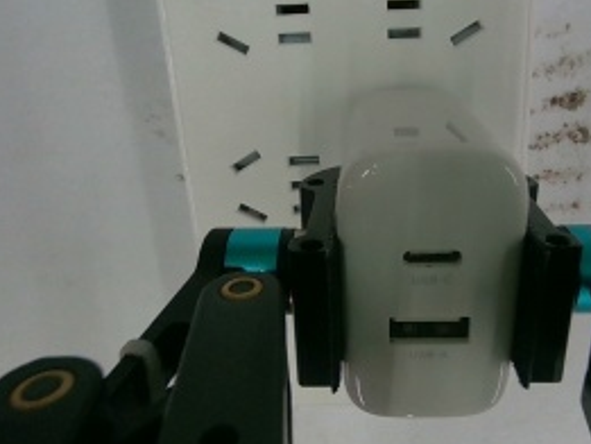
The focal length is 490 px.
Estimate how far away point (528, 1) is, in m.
0.112
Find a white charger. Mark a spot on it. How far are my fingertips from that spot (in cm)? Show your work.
Where the fingertips would meet: pixel (400, 207), depth ≈ 11.2 cm
White charger: pixel (433, 198), depth ≈ 7.9 cm
Ahead = object depth - fingertip depth = 7.9 - 11.2 = -3.3 cm
Right of the fingertips ≈ 0.3 cm
Down from the fingertips ≈ -0.3 cm
Straight-line distance = √(ahead² + right² + down²) = √((-3.3)² + 0.3² + (-0.3)²) = 3.3 cm
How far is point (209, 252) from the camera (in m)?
0.085
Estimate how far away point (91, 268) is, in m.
0.162
